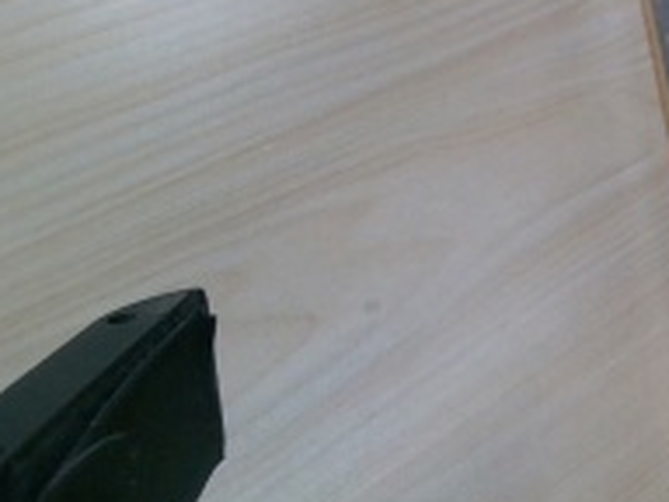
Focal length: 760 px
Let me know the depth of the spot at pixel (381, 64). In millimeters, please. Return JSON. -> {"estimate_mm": 231}
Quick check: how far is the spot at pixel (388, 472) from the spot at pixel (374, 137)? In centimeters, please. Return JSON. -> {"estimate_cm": 9.4}
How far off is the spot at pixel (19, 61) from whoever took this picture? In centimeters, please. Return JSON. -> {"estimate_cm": 23.0}
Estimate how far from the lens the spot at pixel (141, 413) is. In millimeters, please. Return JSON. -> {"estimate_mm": 80}
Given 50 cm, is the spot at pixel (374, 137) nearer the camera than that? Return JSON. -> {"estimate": true}
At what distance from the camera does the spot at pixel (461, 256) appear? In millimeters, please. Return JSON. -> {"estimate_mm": 199}
